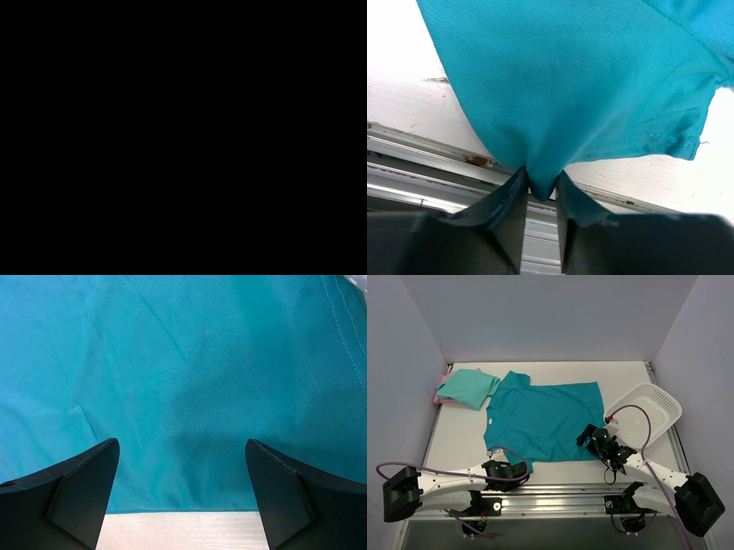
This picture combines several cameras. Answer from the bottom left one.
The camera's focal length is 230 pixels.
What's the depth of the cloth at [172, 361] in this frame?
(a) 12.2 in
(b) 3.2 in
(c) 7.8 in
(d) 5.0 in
(c) 7.8 in
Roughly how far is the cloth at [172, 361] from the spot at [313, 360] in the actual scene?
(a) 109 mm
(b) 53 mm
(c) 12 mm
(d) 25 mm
(a) 109 mm
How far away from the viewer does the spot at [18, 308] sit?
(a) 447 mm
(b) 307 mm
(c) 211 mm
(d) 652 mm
(b) 307 mm
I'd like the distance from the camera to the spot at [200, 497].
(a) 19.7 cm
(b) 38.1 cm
(a) 19.7 cm
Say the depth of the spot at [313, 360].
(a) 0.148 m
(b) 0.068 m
(a) 0.148 m
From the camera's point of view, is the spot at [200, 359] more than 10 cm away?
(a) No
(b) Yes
(b) Yes
